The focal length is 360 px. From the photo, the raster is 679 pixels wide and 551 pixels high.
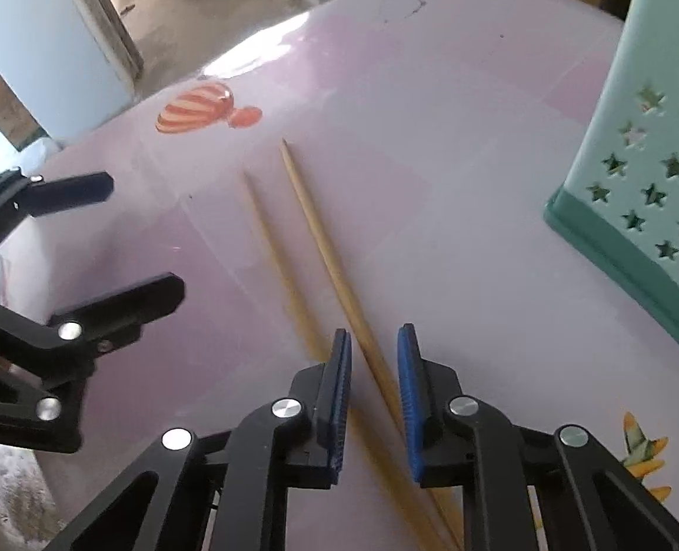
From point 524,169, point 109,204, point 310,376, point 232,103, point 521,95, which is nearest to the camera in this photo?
point 310,376

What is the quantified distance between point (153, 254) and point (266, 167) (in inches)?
3.12

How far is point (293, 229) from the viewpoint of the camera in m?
0.170

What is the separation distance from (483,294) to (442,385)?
6.4 centimetres

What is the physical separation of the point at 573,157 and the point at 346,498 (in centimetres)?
19.7

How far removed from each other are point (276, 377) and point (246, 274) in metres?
0.050

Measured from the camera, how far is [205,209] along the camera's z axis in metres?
0.186

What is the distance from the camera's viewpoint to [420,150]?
0.178m

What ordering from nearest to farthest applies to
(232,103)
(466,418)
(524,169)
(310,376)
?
1. (466,418)
2. (310,376)
3. (524,169)
4. (232,103)

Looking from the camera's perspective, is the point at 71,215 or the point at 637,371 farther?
the point at 71,215

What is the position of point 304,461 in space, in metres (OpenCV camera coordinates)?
(-0.008, 0.039, 0.069)

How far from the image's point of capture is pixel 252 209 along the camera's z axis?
180mm

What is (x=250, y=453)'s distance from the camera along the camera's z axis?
66 mm

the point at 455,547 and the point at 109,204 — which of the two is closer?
the point at 455,547

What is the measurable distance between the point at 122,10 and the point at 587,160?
3.589m

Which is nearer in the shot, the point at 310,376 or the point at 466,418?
the point at 466,418

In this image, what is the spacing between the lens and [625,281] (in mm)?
122

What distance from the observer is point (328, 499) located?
0.117m

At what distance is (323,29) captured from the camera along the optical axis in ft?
0.829

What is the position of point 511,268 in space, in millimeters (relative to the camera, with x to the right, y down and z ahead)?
(73, -2, 143)

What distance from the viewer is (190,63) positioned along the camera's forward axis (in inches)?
47.30

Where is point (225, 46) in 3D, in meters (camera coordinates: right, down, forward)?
(-0.483, -0.908, 1.201)

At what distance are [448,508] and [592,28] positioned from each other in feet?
1.216
